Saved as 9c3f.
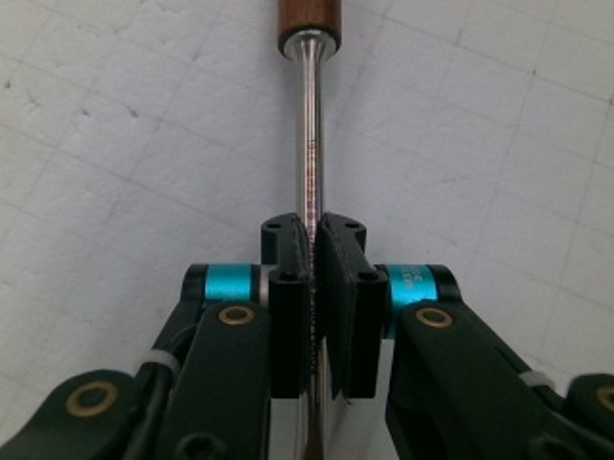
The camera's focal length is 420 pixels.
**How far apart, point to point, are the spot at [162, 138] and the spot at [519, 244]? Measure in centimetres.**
approx. 10.5cm

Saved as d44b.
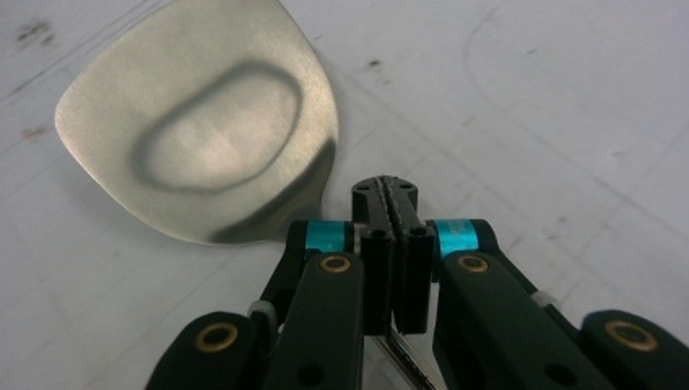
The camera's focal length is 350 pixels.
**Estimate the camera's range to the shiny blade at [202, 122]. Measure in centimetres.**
approx. 13.0cm

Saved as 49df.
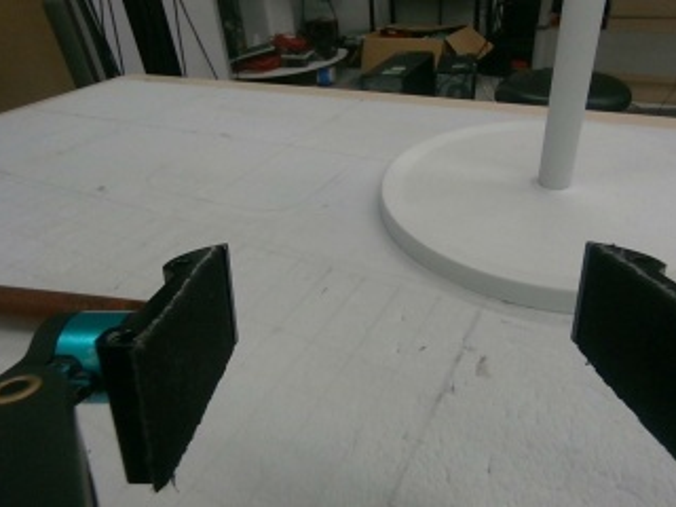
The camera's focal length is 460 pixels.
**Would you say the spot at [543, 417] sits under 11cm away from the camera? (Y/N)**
N

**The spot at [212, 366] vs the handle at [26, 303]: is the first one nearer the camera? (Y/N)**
Y

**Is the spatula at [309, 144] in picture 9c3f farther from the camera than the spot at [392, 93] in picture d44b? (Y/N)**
N

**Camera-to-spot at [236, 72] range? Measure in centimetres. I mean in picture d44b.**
approx. 13.6cm

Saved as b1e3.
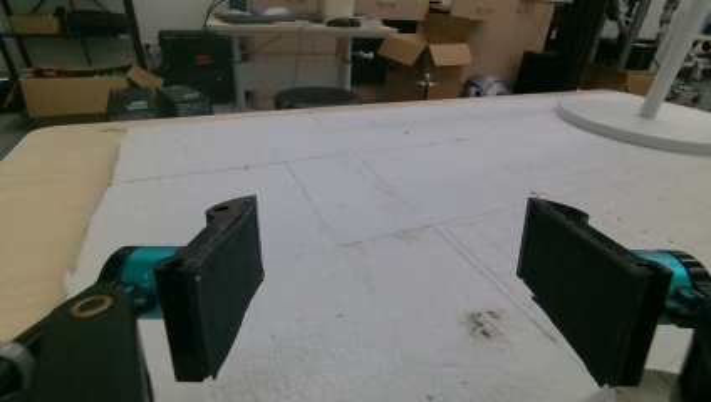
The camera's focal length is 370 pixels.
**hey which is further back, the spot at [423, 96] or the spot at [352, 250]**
the spot at [423, 96]

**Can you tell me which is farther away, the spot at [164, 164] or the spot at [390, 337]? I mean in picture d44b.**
the spot at [164, 164]

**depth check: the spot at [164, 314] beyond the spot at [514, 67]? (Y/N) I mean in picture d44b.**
N

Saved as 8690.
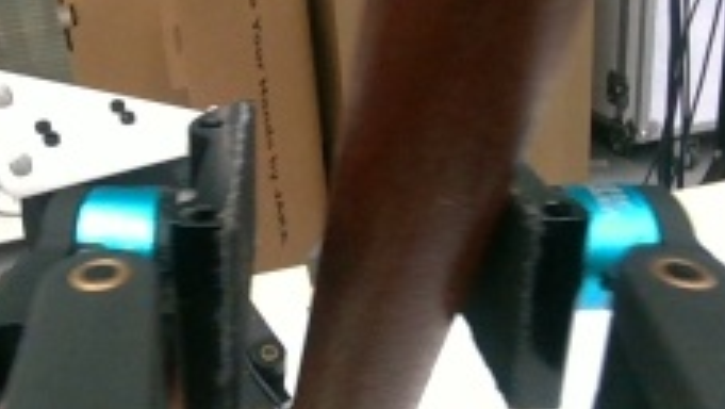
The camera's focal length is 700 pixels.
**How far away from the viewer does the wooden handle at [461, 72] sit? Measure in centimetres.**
approx. 7.1cm

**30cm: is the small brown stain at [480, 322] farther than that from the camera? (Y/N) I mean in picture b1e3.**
N

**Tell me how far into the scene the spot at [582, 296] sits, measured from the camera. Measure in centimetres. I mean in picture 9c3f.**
approx. 12.0cm

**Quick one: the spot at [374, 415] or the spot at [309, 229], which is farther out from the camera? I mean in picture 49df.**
the spot at [309, 229]

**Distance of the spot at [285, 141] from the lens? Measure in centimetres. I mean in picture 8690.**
approx. 168.5cm

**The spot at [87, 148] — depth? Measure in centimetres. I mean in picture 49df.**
approx. 43.0cm

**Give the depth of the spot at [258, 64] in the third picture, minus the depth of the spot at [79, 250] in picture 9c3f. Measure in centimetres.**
280.0cm

